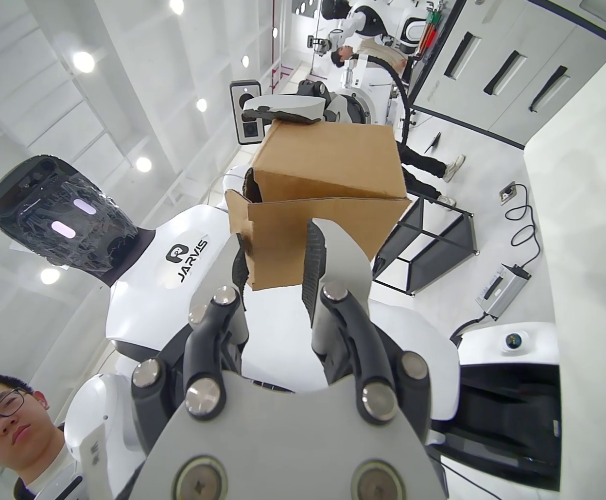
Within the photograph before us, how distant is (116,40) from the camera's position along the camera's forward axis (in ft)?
9.88

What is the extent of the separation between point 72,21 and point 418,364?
199.62 inches

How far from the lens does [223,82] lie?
475.5 cm

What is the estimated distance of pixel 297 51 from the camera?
626.9 cm

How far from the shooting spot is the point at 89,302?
155.70 inches

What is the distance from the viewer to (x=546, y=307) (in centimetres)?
94.9

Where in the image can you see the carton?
(334, 157)

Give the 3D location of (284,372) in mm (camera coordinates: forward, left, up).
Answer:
(369, 30, -193)

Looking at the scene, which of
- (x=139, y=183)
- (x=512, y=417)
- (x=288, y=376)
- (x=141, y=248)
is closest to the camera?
(x=288, y=376)

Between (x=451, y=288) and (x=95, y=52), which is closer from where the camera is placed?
(x=451, y=288)

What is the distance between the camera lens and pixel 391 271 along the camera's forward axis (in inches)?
95.48

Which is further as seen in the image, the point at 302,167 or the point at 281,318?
the point at 281,318

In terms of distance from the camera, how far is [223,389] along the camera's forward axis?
0.208 ft

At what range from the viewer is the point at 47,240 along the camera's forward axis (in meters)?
0.35

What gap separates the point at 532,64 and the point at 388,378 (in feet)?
3.12

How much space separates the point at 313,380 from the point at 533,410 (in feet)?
2.33

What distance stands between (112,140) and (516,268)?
5123mm

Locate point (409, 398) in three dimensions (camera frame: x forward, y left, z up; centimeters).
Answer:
(6.7, -3.0, -4.3)
